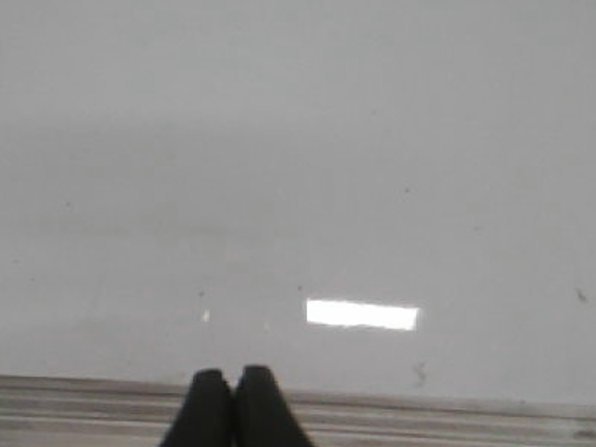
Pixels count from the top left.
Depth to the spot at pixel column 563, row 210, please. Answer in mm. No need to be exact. It's roughly 178 mm from the lens.
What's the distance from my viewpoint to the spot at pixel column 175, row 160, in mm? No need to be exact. 171 mm or so.
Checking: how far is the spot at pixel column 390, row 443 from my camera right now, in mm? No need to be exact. It's roughly 169 mm from the lens.
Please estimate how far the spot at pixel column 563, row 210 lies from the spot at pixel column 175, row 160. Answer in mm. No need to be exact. Roughly 91 mm.
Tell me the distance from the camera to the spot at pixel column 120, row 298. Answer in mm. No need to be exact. Close to 168 mm.
